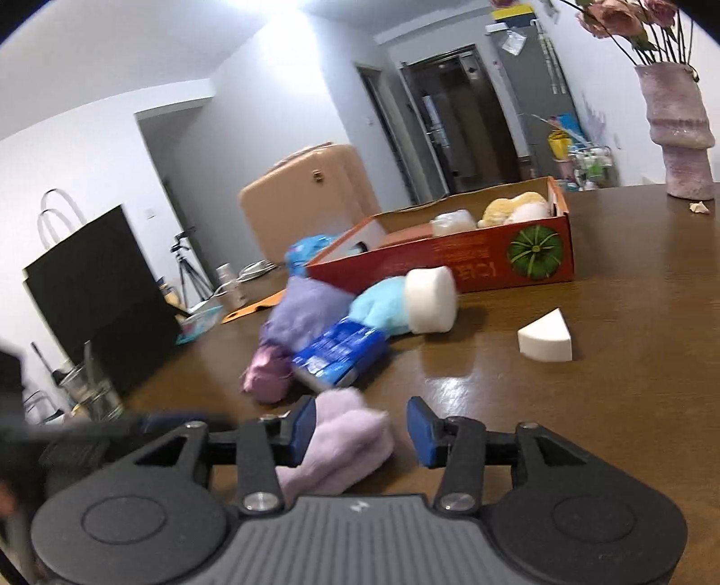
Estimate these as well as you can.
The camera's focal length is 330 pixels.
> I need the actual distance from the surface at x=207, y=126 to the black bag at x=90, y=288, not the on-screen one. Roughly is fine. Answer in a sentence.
I get 3.7 m.
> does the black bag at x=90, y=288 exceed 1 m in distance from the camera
no
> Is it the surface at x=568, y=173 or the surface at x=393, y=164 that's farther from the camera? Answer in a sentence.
It would be the surface at x=393, y=164.
